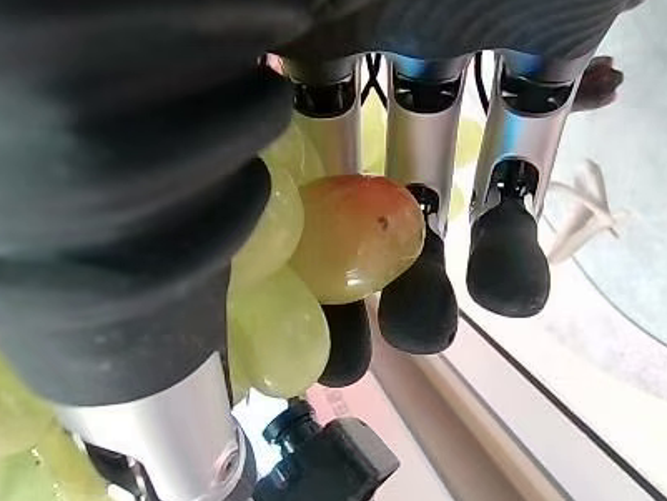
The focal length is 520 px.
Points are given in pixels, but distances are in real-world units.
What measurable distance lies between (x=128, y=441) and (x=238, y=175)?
0.126 ft

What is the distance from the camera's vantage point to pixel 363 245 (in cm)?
11.7

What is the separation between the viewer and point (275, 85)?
6.5cm

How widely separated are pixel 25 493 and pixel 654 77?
0.686 m

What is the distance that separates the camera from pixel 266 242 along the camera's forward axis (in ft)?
0.340

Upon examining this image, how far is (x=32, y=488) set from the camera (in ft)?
0.299

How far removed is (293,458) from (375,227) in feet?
0.353

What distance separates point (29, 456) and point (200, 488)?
3.6 centimetres

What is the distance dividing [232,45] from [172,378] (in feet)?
0.129

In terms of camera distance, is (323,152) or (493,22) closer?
(493,22)

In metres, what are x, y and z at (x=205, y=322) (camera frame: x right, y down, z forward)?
(-0.016, 0.009, 0.067)

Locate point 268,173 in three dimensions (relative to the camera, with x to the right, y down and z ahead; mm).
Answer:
(-8, -9, 71)

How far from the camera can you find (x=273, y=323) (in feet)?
0.364

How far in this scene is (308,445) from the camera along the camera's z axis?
188mm

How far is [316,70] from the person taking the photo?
117 millimetres

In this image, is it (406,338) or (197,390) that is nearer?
(197,390)

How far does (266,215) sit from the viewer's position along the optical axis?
0.103m

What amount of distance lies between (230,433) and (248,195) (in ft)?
0.130

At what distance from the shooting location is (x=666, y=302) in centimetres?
67.4

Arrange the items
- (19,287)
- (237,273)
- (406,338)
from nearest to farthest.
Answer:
1. (19,287)
2. (237,273)
3. (406,338)

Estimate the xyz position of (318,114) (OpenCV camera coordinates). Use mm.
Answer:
(-3, -31, 130)

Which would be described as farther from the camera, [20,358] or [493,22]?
[493,22]

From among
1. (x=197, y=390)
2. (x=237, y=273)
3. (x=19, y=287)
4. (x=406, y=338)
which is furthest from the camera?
(x=406, y=338)
